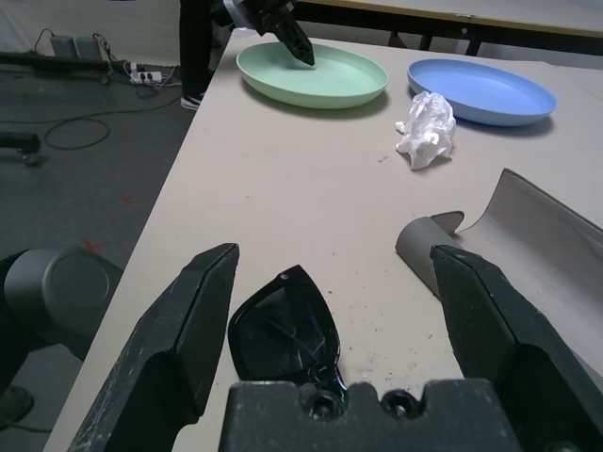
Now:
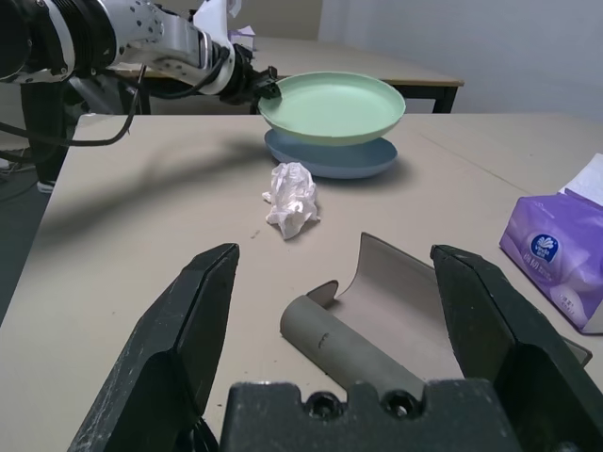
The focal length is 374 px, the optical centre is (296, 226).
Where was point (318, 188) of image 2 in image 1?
[457, 126]
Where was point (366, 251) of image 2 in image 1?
[503, 190]
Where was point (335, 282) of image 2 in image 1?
[461, 214]
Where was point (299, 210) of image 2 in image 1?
[433, 142]
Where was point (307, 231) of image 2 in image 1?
[436, 166]
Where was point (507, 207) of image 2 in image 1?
out of view
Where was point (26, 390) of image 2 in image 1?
[178, 238]
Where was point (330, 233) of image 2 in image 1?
[461, 172]
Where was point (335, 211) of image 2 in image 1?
[470, 150]
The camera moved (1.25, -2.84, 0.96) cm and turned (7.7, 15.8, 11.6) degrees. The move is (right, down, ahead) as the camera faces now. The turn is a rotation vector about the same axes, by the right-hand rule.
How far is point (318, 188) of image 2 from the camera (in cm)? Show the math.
Match in image 1: (457, 126)
Lens distortion: small
With the camera's turn undone = (457, 126) rotated by (-7.7, -15.8, -11.6) degrees = (327, 166)
Disparity in y = 166 − 188 = -22 px
Pixels from centre = 166 − 226 = -60 px
Depth = (focal length × move down − pixels from centre × move ahead) ÷ disparity = (374 × (-2.84) − (-60) × 0.96) ÷ (-22) = (-1062.16 − (-57.6)) ÷ (-22) = -1004.56 ÷ (-22) = 45.7 cm
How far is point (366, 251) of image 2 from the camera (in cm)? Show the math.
Match in image 1: (503, 190)
Lens distortion: small
With the camera's turn undone = (503, 190) rotated by (-7.7, -15.8, -11.6) degrees = (378, 215)
Disparity in y = 215 − 251 = -36 px
Pixels from centre = 215 − 226 = -11 px
Depth = (focal length × move down − pixels from centre × move ahead) ÷ disparity = (374 × (-2.84) − (-11) × 0.96) ÷ (-36) = (-1062.16 − (-10.56)) ÷ (-36) = -1051.6 ÷ (-36) = 29.2 cm
